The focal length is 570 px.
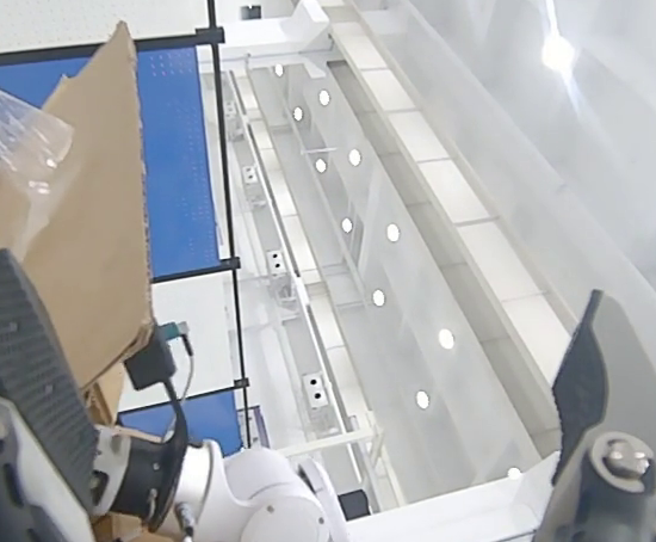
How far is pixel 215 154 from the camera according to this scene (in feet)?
9.89

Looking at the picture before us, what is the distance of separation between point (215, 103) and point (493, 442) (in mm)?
7176

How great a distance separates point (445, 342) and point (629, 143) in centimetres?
376.9

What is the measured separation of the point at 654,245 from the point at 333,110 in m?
5.60

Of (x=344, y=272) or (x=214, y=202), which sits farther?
(x=344, y=272)

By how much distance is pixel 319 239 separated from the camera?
9826mm

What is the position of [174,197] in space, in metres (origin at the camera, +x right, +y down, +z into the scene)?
(-0.822, -0.398, 3.042)

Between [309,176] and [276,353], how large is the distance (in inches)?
135.04

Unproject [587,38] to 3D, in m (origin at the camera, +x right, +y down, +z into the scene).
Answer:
(3.311, -2.969, 7.315)

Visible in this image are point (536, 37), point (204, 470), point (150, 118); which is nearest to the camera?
point (204, 470)

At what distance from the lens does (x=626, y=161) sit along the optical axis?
23.738 feet

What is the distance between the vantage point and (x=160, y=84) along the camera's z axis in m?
2.54

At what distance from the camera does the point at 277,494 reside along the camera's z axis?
444 mm

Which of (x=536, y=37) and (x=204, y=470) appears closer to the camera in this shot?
(x=204, y=470)

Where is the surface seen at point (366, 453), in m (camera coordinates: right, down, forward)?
(0.578, 2.674, 8.418)

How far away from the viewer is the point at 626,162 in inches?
284.86

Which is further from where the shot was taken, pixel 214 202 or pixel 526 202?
pixel 526 202

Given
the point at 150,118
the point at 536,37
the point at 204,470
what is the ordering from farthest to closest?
the point at 536,37
the point at 150,118
the point at 204,470

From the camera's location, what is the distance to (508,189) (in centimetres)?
862.4

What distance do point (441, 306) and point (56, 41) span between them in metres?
7.38

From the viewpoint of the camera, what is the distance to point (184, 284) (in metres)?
3.55

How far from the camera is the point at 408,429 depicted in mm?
8909

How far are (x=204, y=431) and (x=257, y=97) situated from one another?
7353 millimetres
